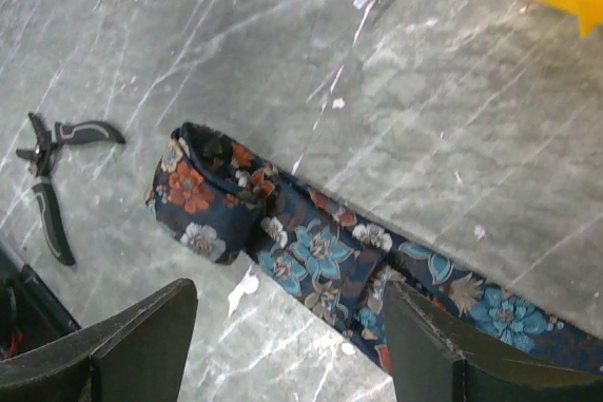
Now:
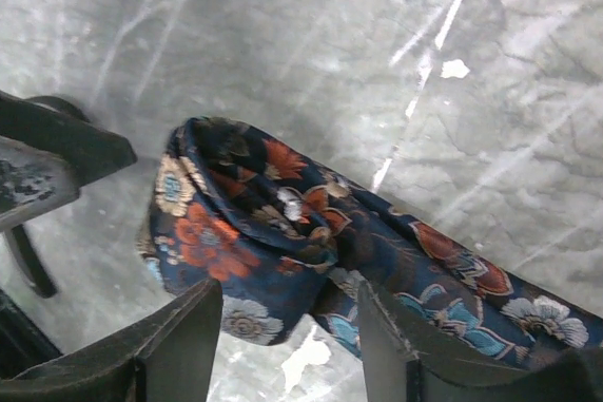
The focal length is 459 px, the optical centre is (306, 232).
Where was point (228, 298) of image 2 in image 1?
[194, 224]
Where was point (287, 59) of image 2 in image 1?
[252, 98]
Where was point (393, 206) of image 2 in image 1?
[301, 180]
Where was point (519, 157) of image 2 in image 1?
[367, 150]
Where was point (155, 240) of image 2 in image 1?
[156, 188]
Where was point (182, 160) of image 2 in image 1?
[179, 140]
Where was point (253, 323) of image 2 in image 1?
[208, 244]
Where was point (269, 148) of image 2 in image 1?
[234, 147]
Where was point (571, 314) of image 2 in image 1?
[385, 232]
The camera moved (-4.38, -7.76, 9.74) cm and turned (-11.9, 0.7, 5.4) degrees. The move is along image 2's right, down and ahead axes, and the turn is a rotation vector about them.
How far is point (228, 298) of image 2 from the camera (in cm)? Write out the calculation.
In image 1: (194, 224)
Lens distortion: small
Corrected for the turn = (194, 224) rotated by (11.9, -0.7, -5.4) degrees = (181, 138)
Parallax in y = 138 - 298 = -160 px
Pixels from centre = 138 - 232 = -94 px
Depth = (focal length * move down - pixels from centre * move ahead) / parallax = (459 * (-7.76) - (-94) * 9.74) / (-160) = (-3561.84 - (-915.56)) / (-160) = -2646.28 / (-160) = 16.5 cm
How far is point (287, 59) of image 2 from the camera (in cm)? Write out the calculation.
In image 1: (252, 98)
Lens distortion: small
Corrected for the turn = (252, 98) rotated by (11.9, -0.7, -5.4) degrees = (223, -7)
Parallax in y = -7 - 59 = -66 px
Pixels from centre = -7 - 232 = -239 px
Depth = (focal length * move down - pixels from centre * move ahead) / parallax = (459 * (-7.76) - (-239) * 9.74) / (-66) = (-3561.84 - (-2327.86)) / (-66) = -1233.98 / (-66) = 18.7 cm
